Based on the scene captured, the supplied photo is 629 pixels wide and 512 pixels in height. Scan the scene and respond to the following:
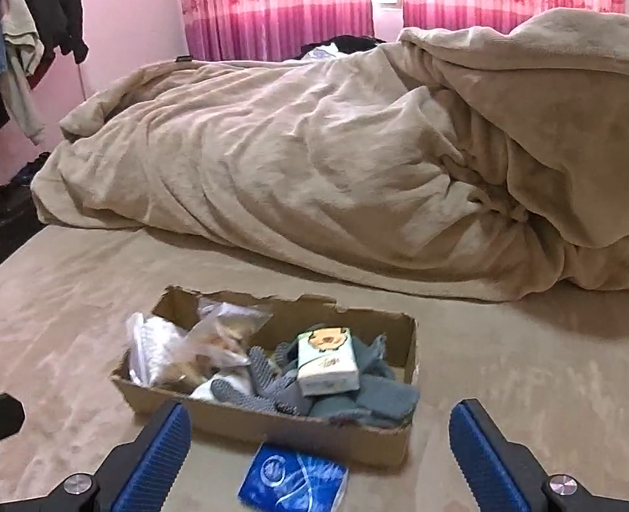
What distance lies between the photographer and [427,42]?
0.442 m

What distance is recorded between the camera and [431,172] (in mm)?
441

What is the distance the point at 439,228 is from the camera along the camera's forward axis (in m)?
0.441

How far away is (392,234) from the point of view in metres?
0.456

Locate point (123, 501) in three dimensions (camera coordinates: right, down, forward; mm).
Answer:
(-42, 52, 66)

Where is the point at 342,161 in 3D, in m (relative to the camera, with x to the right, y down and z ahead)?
(0.033, -0.111, 0.456)

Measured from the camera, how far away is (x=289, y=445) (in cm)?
29.2

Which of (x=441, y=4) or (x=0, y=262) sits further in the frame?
(x=441, y=4)

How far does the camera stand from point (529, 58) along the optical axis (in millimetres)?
295

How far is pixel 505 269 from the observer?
0.460m

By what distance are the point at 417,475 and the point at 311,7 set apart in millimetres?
2773

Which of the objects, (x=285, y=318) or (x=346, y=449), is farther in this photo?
(x=285, y=318)

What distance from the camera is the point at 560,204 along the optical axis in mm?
399

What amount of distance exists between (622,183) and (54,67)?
213.7cm

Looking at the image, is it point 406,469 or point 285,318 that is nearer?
point 406,469

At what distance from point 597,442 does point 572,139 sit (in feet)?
0.959

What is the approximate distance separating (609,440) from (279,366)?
0.347m

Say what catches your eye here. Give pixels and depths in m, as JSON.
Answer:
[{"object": "rumpled tan plush duvet", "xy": [390, 164], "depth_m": 0.429}, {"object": "blue tissue pack", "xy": [294, 486], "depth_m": 0.264}, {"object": "small white-green tissue pack", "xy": [326, 367], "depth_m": 0.298}]
